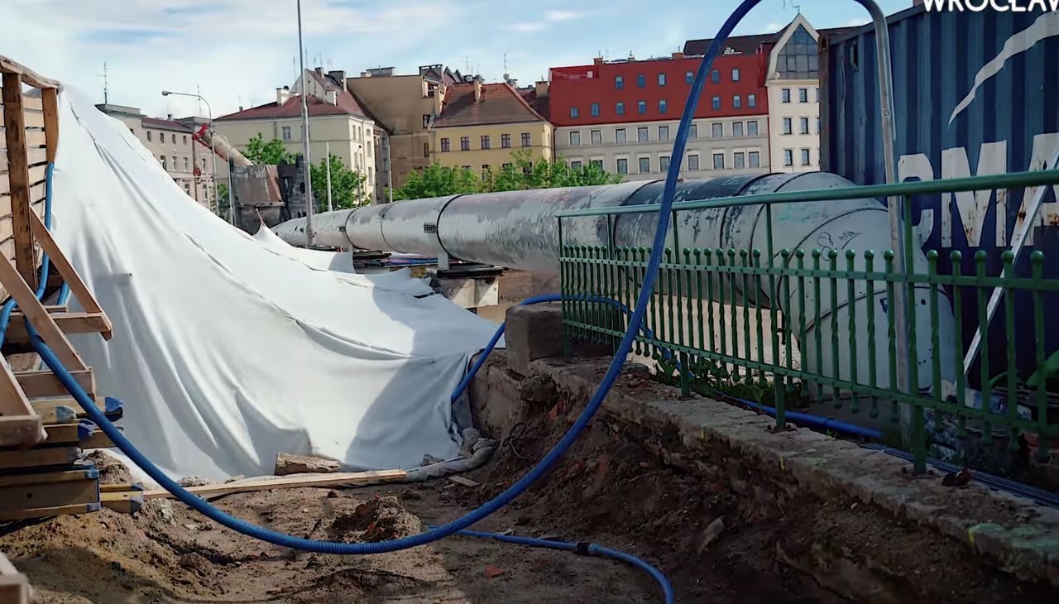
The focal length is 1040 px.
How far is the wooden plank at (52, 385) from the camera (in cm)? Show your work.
Edge pixels: (19, 384), (95, 382)
Physical size ≈ 34.8 cm
Size in pixels = sqrt((95 - 19)^2 + (384 - 382)^2) = 76 px
Depth = focal length * physical size / size in pixels = 1040 * 34.8 / 76 = 476.2 cm
